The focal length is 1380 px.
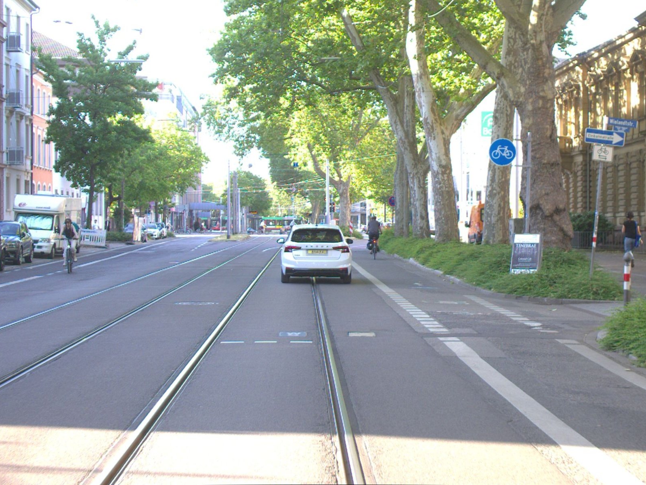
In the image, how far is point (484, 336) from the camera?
59.3ft

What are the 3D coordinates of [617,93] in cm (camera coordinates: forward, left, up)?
(7202, -1533, 771)

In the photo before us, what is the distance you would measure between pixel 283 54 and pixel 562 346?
2139 inches

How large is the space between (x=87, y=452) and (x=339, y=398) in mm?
3182

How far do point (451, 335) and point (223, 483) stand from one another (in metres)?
10.4

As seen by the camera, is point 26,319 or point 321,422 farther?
point 26,319

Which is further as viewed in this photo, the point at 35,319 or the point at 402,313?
the point at 402,313

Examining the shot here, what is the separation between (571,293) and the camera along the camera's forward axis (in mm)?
27458

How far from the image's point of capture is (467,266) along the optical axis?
37.8 metres

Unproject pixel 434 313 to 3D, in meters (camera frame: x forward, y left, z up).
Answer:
(22.00, -1.77, -1.13)

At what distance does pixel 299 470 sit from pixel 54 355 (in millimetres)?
7461

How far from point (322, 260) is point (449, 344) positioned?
51.5ft

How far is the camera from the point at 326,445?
931cm

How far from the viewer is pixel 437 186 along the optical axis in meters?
60.3

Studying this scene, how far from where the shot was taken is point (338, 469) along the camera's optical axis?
8438 millimetres

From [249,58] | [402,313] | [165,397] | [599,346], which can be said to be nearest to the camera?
[165,397]

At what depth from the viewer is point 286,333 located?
59.7ft

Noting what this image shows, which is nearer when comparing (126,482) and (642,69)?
(126,482)

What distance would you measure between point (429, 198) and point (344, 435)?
50.6 meters

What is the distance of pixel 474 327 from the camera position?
19.6 m

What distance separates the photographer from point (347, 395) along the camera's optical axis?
1219cm

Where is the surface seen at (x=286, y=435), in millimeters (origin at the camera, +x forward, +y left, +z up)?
(9722, 260, -1344)

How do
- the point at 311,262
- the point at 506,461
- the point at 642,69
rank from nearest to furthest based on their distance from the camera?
the point at 506,461, the point at 311,262, the point at 642,69
